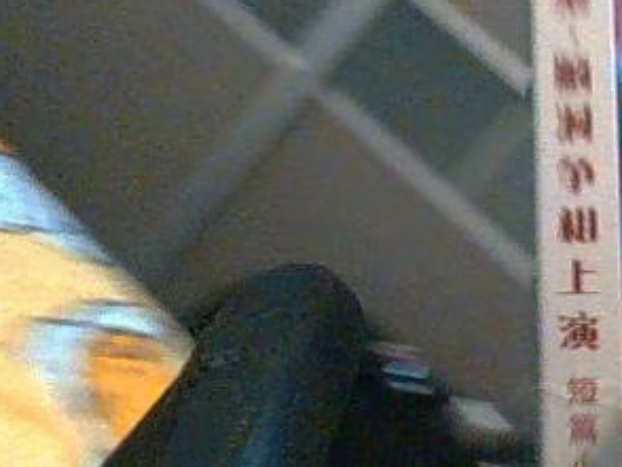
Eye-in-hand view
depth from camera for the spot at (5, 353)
It's about 58.4 cm away.

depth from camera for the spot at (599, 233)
It's about 8.0 cm away.

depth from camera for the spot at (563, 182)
It's about 8.1 cm away.

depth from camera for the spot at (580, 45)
It's about 8.1 cm away.

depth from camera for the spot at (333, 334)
It's about 8.4 cm away.

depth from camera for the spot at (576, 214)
It's about 8.1 cm away.

